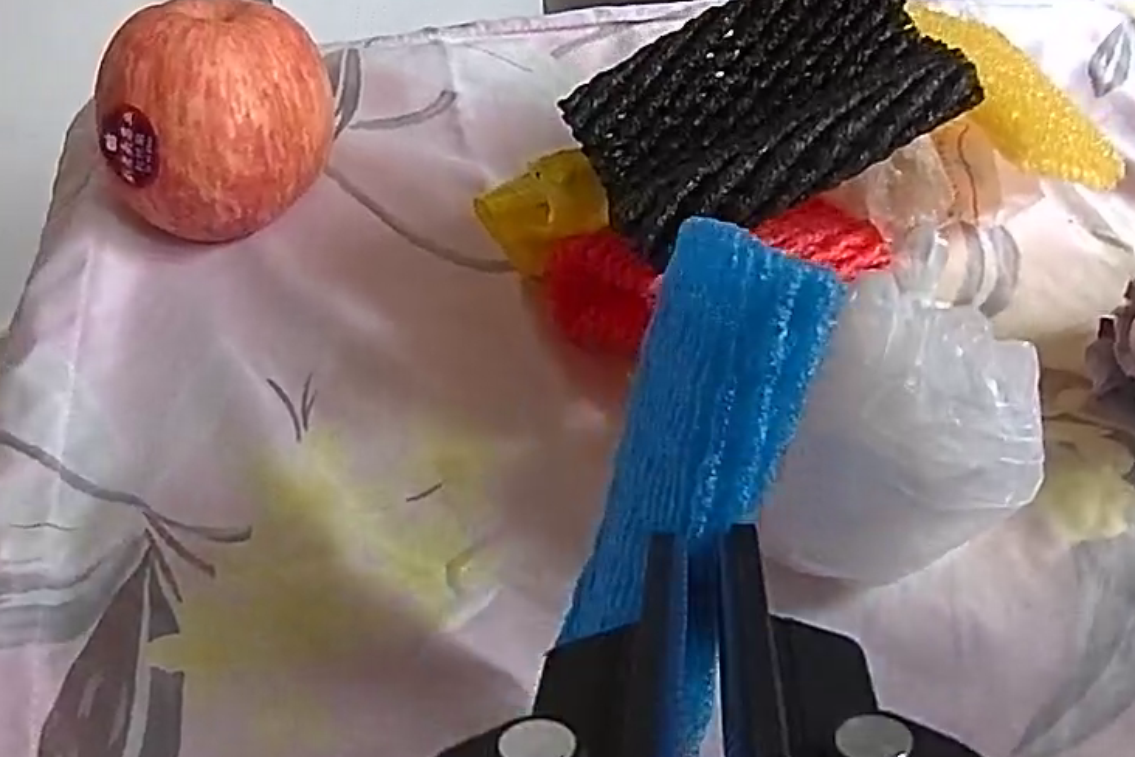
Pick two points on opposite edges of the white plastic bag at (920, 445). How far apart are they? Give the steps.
Physical size ≈ 6.4 cm
Edge pixels: (863, 587), (977, 308)
Size in pixels = sqrt((977 - 863)^2 + (587 - 308)^2) = 301 px
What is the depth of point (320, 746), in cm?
17.3
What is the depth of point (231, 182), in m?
0.264
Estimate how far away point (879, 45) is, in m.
0.235
